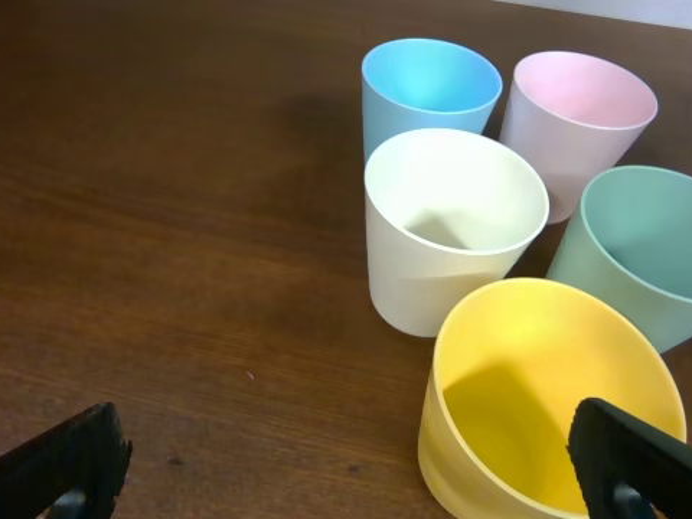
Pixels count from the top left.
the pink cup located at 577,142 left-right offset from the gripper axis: right 11.5 cm
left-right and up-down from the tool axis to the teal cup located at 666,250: right 15.6 cm, down 2.5 cm
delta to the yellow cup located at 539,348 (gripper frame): right 7.4 cm, down 4.0 cm, forward 8.0 cm
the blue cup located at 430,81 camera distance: 28.5 cm
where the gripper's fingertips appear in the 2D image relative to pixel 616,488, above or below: above
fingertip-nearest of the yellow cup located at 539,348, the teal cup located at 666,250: the yellow cup
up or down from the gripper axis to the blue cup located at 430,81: up
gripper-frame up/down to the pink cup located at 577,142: up 2.2 cm
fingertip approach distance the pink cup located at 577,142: 17.0 cm
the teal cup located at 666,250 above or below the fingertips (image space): above
